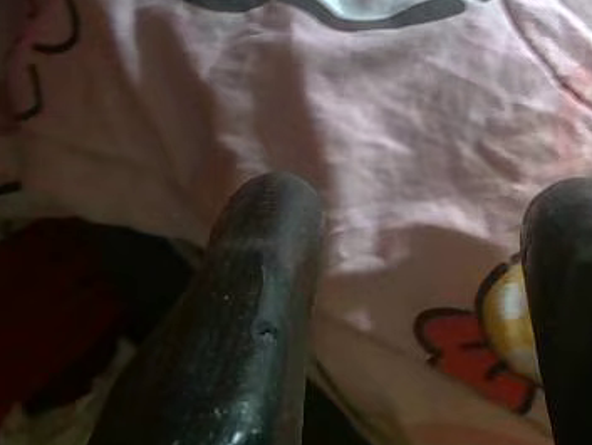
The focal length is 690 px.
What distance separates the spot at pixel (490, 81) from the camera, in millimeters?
I'd say 274 mm.
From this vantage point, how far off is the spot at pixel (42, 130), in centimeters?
About 34.0 cm from the camera.
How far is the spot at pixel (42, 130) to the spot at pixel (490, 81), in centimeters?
Approximately 21.5 cm.
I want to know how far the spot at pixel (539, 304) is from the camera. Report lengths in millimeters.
Maybe 91 mm.
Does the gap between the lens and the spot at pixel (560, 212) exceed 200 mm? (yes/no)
No
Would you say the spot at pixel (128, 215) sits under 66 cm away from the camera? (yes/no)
Yes
